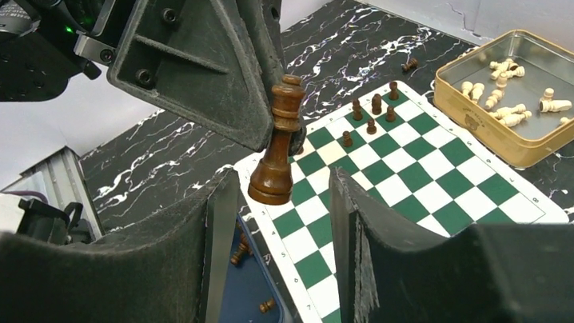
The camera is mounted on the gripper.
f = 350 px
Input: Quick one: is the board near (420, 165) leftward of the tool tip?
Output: Nope
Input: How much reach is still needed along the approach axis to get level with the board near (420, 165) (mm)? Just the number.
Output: 202
